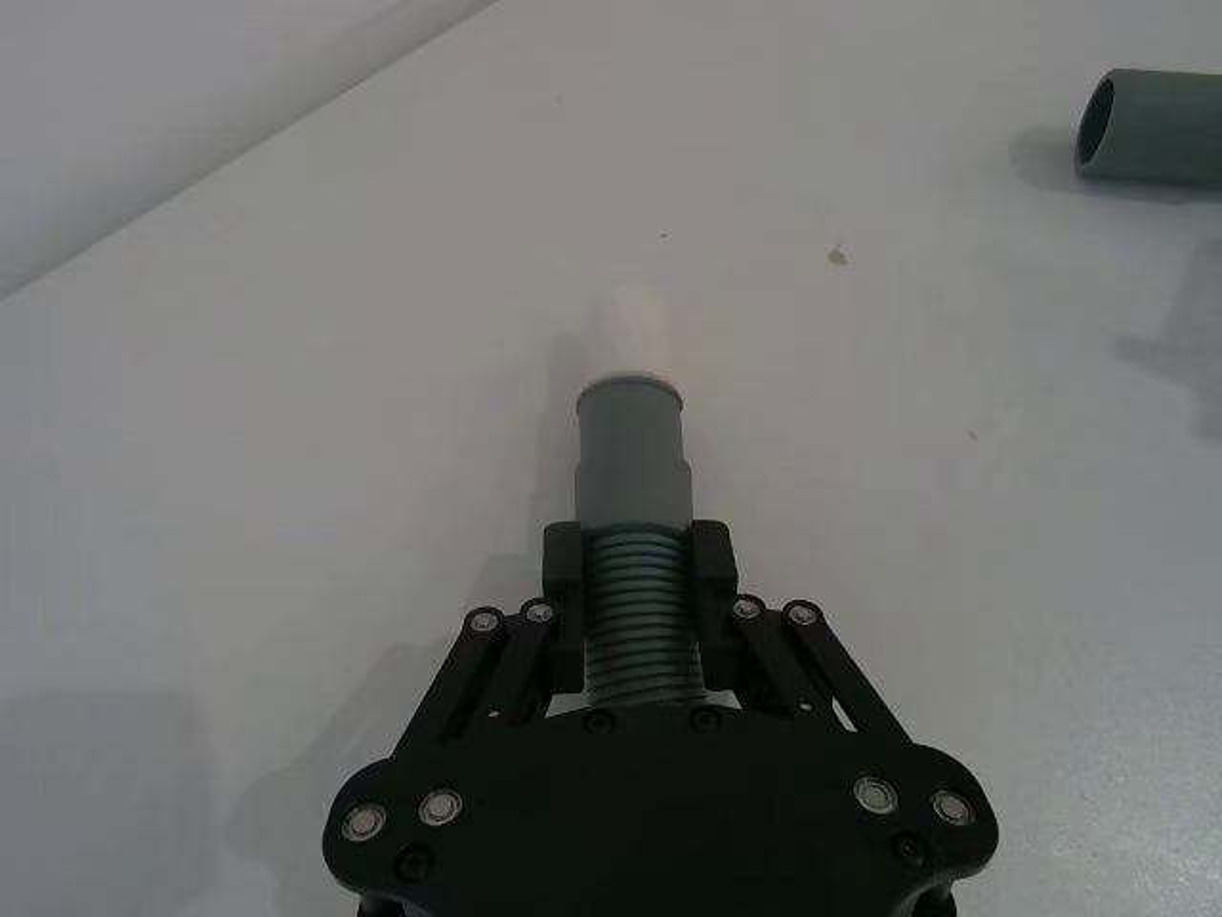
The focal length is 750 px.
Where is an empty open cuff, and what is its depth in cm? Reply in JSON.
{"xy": [1146, 128], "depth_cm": 20.9}
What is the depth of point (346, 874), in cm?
8.6
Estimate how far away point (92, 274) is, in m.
0.249
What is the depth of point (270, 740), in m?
0.170
